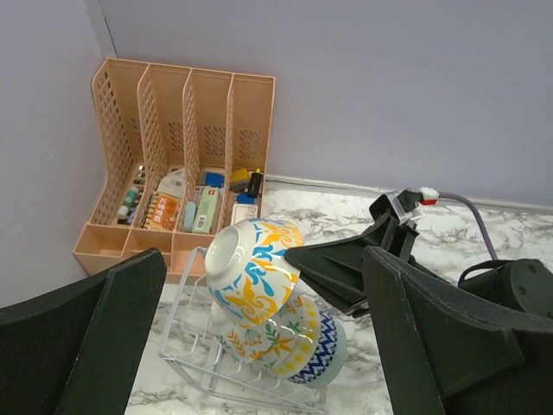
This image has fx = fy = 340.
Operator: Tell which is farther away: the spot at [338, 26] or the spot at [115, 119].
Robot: spot at [115, 119]
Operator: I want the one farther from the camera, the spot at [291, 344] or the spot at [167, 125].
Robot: spot at [167, 125]
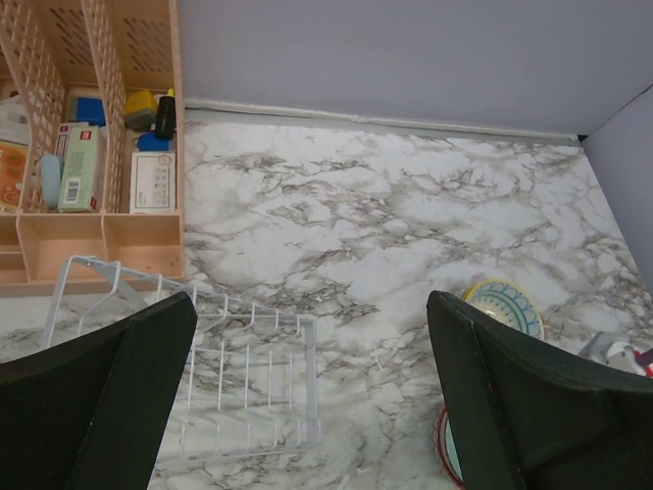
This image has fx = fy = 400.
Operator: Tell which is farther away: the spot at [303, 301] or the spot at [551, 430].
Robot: spot at [303, 301]
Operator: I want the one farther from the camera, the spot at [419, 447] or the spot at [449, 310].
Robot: spot at [419, 447]
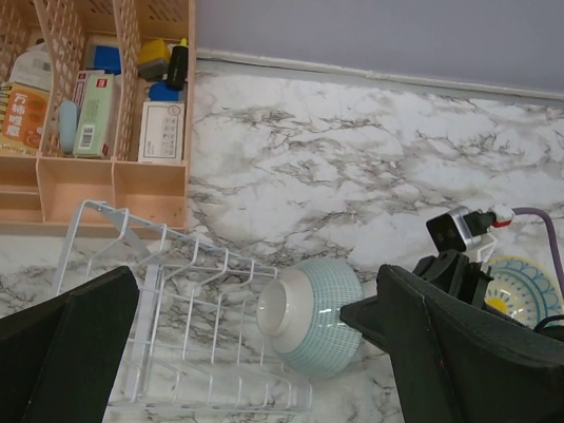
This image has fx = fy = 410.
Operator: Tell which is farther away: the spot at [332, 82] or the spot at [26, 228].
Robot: spot at [332, 82]
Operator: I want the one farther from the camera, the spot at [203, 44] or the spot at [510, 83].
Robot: spot at [510, 83]
